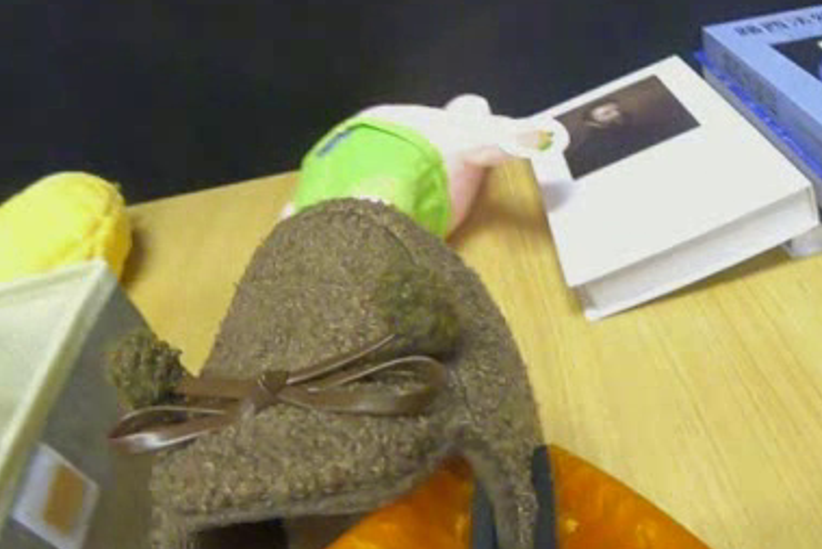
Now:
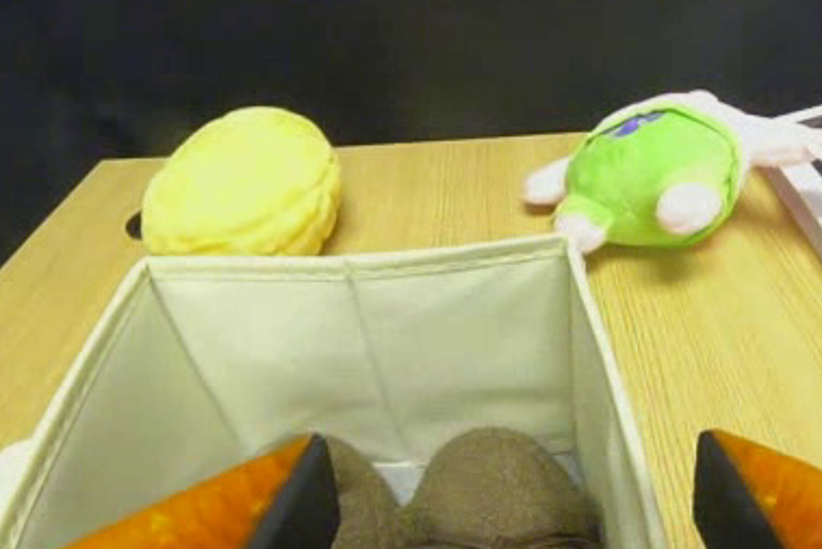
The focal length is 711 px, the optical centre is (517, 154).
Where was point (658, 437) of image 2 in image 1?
hidden
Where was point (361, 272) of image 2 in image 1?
out of view
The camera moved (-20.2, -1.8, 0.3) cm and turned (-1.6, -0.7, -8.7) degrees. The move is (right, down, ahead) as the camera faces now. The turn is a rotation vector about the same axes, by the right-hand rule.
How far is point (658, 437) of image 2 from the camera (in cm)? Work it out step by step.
Match in image 1: hidden, so can't triangulate
Estimated depth ≈ 35.9 cm
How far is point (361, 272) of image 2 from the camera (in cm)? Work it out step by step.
Match in image 1: out of view, so can't triangulate
Estimated depth ≈ 26.4 cm
